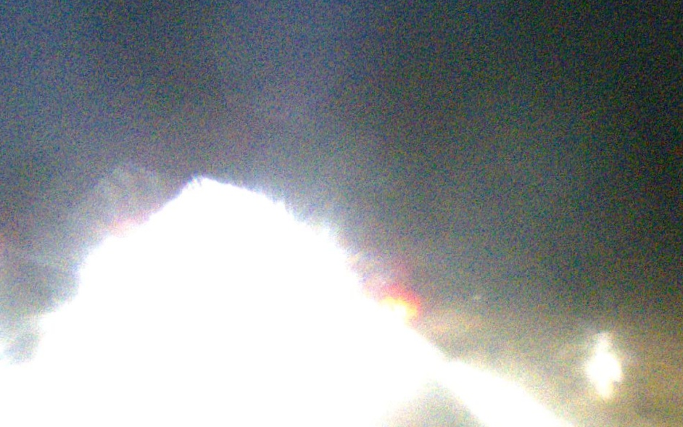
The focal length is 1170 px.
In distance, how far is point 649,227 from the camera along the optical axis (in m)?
23.8

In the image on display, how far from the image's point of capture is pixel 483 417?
1414cm

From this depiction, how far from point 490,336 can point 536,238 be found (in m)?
14.1

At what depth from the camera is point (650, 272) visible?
76.4ft

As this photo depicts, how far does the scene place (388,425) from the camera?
13.0 m

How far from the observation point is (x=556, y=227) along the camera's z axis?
43.0m

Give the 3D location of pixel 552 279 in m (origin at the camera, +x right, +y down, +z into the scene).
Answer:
(5.47, 1.64, 30.25)

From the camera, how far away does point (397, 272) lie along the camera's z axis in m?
27.6

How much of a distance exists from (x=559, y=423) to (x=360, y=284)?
1496cm

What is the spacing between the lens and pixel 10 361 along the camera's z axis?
8526 mm

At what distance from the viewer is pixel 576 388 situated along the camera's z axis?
12.5 metres

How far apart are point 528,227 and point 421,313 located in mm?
16791

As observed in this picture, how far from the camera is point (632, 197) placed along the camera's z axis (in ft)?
92.2

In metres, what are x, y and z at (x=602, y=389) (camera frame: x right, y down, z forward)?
(2.80, 1.79, 12.39)

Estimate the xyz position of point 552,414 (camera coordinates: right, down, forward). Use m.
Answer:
(2.36, 2.14, 12.93)
